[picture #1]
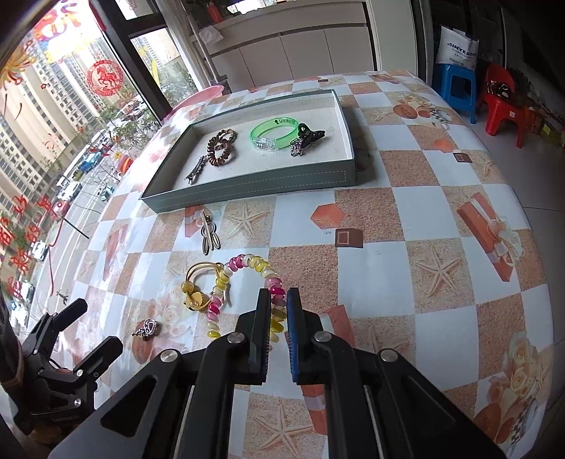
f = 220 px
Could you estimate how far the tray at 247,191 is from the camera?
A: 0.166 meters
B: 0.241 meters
B
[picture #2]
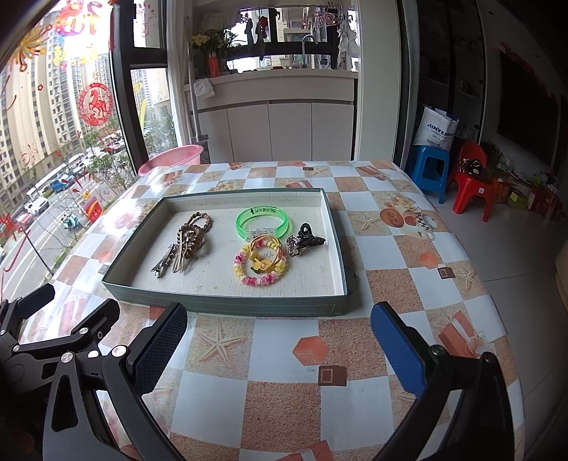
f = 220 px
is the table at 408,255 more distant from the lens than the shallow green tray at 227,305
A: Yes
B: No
A
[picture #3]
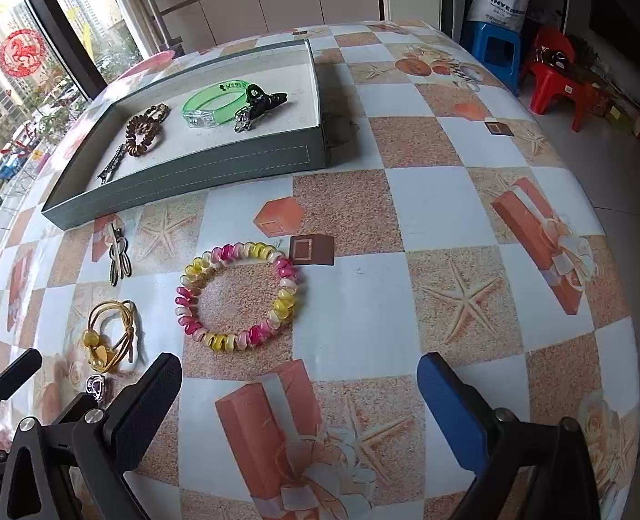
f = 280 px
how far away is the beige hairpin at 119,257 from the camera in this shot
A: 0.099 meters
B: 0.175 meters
B
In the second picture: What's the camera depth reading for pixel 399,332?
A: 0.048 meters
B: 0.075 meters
B
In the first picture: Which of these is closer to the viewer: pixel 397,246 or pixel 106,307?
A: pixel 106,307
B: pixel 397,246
B
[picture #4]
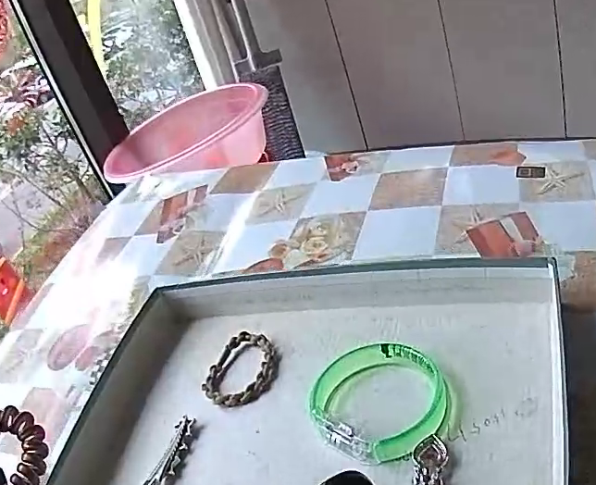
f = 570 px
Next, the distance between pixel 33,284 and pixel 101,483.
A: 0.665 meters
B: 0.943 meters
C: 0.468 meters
B
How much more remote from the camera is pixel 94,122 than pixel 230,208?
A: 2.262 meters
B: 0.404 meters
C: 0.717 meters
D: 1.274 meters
C
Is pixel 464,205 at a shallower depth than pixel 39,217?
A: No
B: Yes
B
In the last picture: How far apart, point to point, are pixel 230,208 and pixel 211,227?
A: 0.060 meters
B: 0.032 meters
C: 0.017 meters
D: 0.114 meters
B
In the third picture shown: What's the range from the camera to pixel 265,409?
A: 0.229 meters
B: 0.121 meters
B
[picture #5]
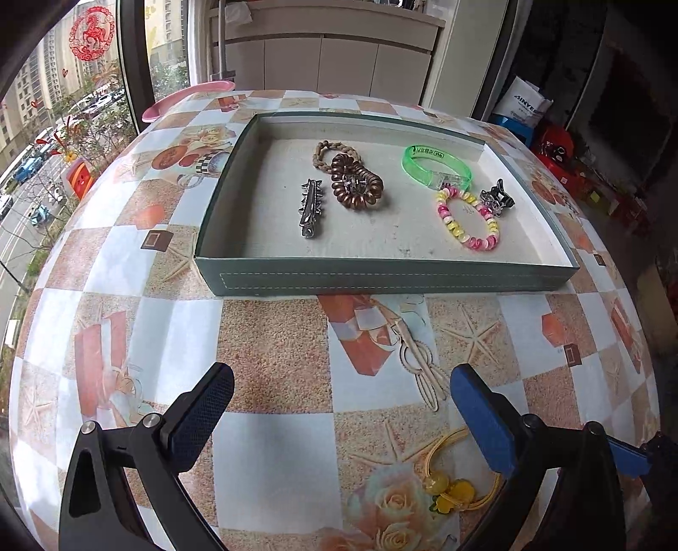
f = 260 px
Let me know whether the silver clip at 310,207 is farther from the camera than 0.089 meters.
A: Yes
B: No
A
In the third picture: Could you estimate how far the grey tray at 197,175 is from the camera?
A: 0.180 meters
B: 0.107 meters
A
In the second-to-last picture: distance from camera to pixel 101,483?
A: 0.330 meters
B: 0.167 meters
A
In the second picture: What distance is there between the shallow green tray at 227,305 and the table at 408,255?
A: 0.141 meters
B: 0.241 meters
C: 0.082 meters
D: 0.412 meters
B
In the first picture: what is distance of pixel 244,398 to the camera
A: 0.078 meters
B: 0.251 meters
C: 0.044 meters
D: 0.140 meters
D
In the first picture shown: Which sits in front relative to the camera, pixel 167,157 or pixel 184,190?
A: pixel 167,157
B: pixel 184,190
B
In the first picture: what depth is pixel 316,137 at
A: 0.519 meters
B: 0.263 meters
B
